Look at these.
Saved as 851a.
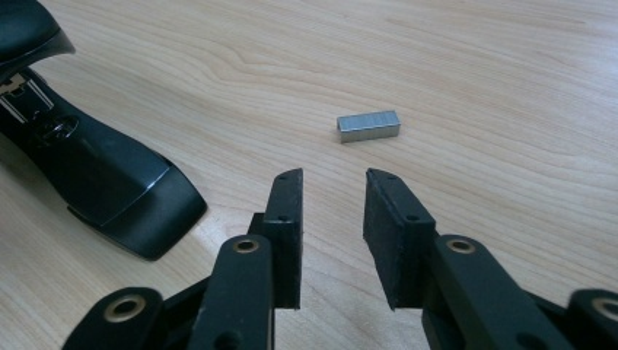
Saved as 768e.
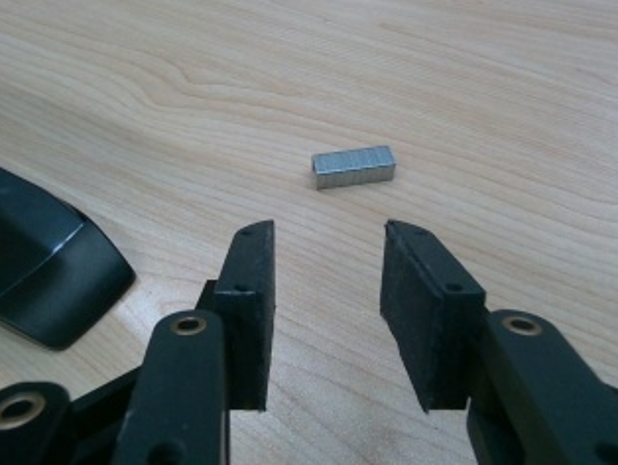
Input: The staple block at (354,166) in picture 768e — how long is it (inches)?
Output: 1.4 in.
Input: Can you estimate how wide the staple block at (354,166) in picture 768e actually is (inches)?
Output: 0.6 in.
